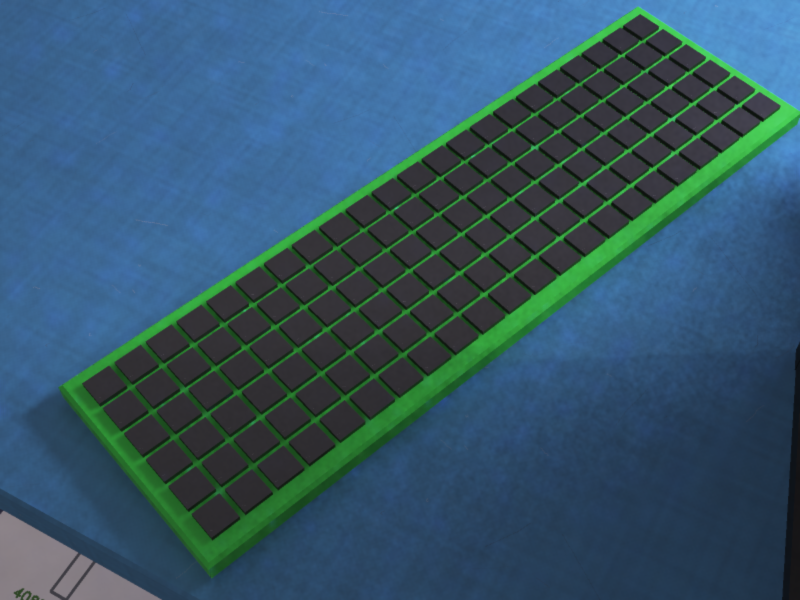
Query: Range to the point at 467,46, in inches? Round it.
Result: 29in
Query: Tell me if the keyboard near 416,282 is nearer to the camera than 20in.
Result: nope
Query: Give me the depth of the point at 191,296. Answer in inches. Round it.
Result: 25in
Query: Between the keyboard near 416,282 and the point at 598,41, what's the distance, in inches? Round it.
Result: 9in
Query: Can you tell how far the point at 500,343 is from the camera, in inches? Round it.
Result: 23in
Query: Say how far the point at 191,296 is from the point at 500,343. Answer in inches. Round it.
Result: 7in
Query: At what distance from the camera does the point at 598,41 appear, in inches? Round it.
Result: 28in
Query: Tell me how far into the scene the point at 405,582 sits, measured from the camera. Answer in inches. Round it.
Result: 21in
